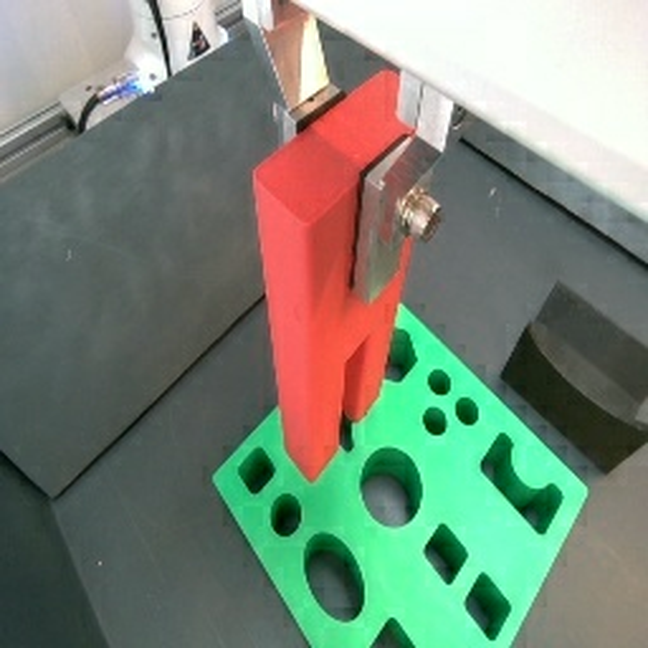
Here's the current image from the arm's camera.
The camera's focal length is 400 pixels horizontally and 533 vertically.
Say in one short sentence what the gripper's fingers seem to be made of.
The gripper's fingers seem to be made of metal.
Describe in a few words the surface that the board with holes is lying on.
A dark grey, flat surface
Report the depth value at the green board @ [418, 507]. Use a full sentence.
Along the camera's viewing axis, the green board @ [418, 507] is 335 millimetres out.
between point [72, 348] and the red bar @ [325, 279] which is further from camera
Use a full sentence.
In this photo, of point [72, 348] and the red bar @ [325, 279], the more distant one is point [72, 348].
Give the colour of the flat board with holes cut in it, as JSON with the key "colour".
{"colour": "green"}
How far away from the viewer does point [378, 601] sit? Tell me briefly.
Point [378, 601] is at a depth of 301 millimetres.
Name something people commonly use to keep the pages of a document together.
A stapler or paper clip
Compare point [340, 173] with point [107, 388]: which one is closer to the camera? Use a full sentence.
Comparing point [340, 173] with point [107, 388], the nearer to the camera is point [340, 173].
